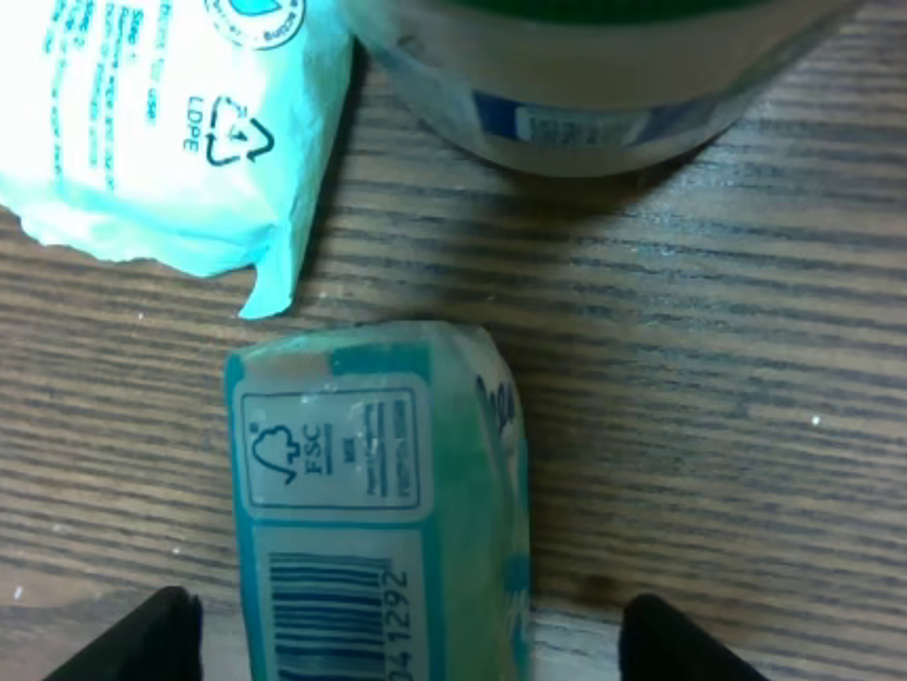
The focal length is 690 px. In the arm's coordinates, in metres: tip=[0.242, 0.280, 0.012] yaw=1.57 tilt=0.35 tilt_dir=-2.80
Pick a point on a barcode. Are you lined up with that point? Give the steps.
Barcode: pixel (323, 587)
Going straight down, the gripper lands at: (426, 627)
Error right in the picture ≈ -0.005 m
Error up in the picture ≈ 0.018 m
Picture right, in the arm's axes = (cos(yaw), sin(yaw)) = (cos(1.57), sin(1.57)) = (0.001, 1.000)
Picture up, in the arm's axes = (-sin(yaw), cos(yaw)) = (-1.000, 0.001)
Move = error right * picture right + error up * picture up = -0.005 * (0.001, 1.000) + 0.018 * (-1.000, 0.001) = (-0.018, -0.005) m
New position = tip + move = (0.242, 0.280) + (-0.018, -0.005) = (0.224, 0.275) m
Length of the move = sqrt((-0.018)^2 + (-0.005)^2) = 0.019 m
Lined up (within 0.02 m)? 0.019 < 0.02, so yes
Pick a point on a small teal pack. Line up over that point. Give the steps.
Small teal pack: pixel (376, 414)
Going straight down, the gripper lands at: (426, 627)
Error right in the picture ≈ 0.000 m
Error up in the picture ≈ 0.035 m
Picture right, in the arm's axes = (cos(yaw), sin(yaw)) = (cos(1.57), sin(1.57)) = (0.001, 1.000)
Picture up, in the arm's axes = (-sin(yaw), cos(yaw)) = (-1.000, 0.001)
Move = error right * picture right + error up * picture up = 0.000 * (0.001, 1.000) + 0.035 * (-1.000, 0.001) = (-0.035, 0.000) m
New position = tip + move = (0.242, 0.280) + (-0.035, 0.000) = (0.207, 0.280) m
Length of the move = sqrt((-0.035)^2 + 0.000^2) = 0.035 m
Lined up before moving (within 0.02 m)? 0.035 >= 0.02, so no
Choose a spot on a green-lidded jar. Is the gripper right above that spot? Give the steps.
Green-lidded jar: pixel (576, 87)
Going straight down, the gripper lands at: (426, 627)
Error right in the picture ≈ 0.017 m
Error up in the picture ≈ 0.063 m
Picture right, in the arm's axes = (cos(yaw), sin(yaw)) = (cos(1.57), sin(1.57)) = (0.001, 1.000)
Picture up, in the arm's axes = (-sin(yaw), cos(yaw)) = (-1.000, 0.001)
Move = error right * picture right + error up * picture up = 0.017 * (0.001, 1.000) + 0.063 * (-1.000, 0.001) = (-0.063, 0.017) m
New position = tip + move = (0.242, 0.280) + (-0.063, 0.017) = (0.179, 0.297) m
Length of the move = sqrt((-0.063)^2 + 0.017^2) = 0.065 m
Lined up (within 0.02 m)? 0.065 >= 0.02, so no
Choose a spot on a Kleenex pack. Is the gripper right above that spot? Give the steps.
Kleenex pack: pixel (127, 114)
Going straight down, the gripper lands at: (426, 627)
Error right in the picture ≈ -0.041 m
Error up in the picture ≈ 0.071 m
Picture right, in the arm's axes = (cos(yaw), sin(yaw)) = (cos(1.57), sin(1.57)) = (0.001, 1.000)
Picture up, in the arm's axes = (-sin(yaw), cos(yaw)) = (-1.000, 0.001)
Move = error right * picture right + error up * picture up = -0.041 * (0.001, 1.000) + 0.071 * (-1.000, 0.001) = (-0.071, -0.041) m
New position = tip + move = (0.242, 0.280) + (-0.071, -0.041) = (0.171, 0.239) m
Length of the move = sqrt((-0.071)^2 + (-0.041)^2) = 0.082 m
Lined up (within 0.02 m)? 0.082 >= 0.02, so no
